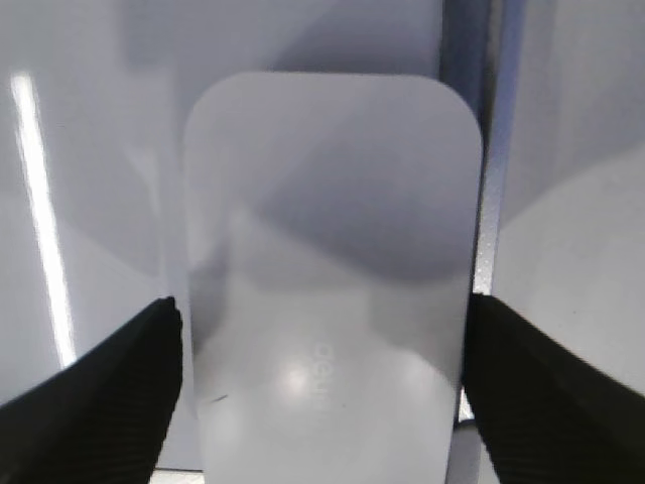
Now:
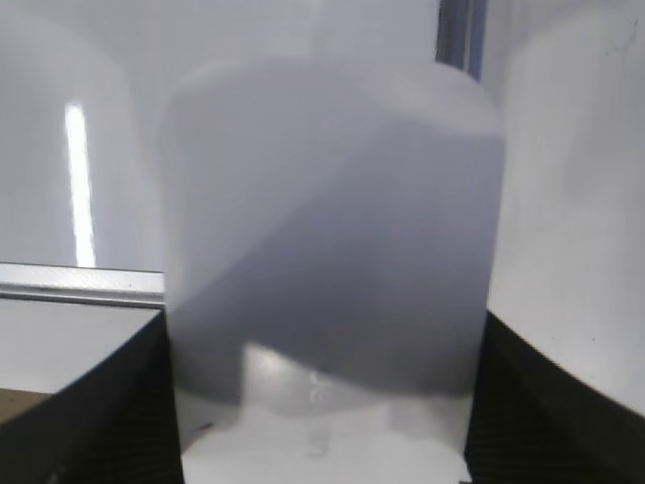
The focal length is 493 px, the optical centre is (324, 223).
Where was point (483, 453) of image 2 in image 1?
on the gripper
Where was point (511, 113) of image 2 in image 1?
[540, 236]
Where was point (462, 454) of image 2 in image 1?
moved
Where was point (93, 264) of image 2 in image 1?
out of view
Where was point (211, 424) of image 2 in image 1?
moved
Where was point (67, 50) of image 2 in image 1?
out of view
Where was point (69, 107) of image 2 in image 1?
out of view
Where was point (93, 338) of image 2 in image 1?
out of view
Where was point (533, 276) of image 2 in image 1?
hidden
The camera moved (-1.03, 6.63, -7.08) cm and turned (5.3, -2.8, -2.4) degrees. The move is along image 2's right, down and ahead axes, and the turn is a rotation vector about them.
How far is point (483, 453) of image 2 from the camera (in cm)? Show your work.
Match in image 1: it moves with the camera, so can't triangulate
Estimated depth ≈ 9.5 cm
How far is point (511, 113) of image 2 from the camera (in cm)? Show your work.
Match in image 1: (540, 236)
Lens distortion: small
Corrected for the turn = (540, 236) rotated by (-5.3, 2.8, 2.4) degrees = (569, 293)
Disparity in y = 293 - 113 = 180 px
Pixels from centre = 293 - 223 = 70 px
Depth = (focal length · move down - pixels from centre · move ahead) / disparity = (493 · 6.63 - 70 · (-7.08)) / 180 = (3268.59 - (-495.6)) / 180 = 3764.19 / 180 = 20.9 cm
